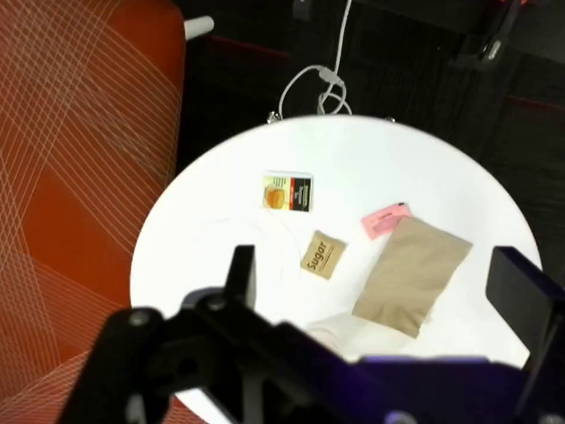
### What's the camera's distance to the sugar packet seen at (325, 254)? Answer in metres.
0.603

### distance camera the table seen at (380, 151)
Answer in metres.
0.543

### Is the surface at (179, 231) nearer to the camera than the surface at (504, 293), or the other way round?
surface at (504, 293)

